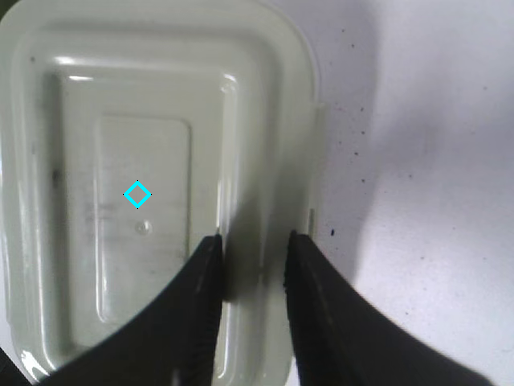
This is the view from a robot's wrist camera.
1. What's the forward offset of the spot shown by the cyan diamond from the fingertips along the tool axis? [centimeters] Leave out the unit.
1.5
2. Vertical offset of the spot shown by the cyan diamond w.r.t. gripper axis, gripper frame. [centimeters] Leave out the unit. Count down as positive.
-1.6
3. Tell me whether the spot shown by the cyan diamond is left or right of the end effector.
left
